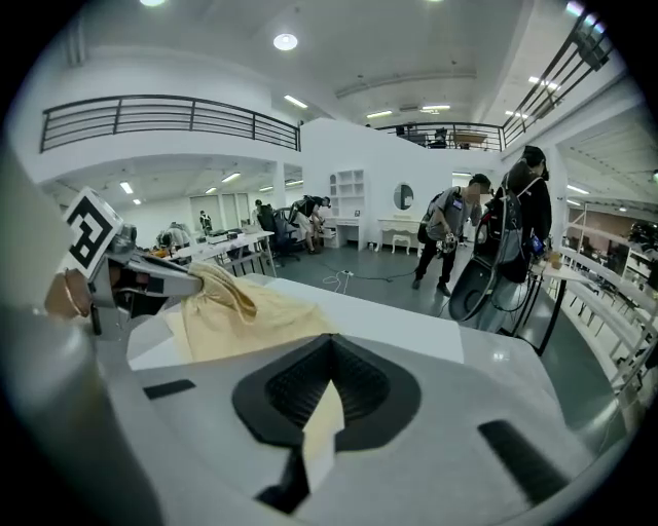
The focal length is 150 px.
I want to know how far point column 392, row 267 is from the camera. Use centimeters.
264.9 cm
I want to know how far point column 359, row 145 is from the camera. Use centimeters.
330.9 cm
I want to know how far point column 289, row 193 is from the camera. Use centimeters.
695.2 cm
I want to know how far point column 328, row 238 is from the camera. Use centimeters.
397.2 cm
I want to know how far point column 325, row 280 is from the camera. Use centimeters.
228.6 cm
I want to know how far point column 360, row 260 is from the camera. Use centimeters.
302.5 cm
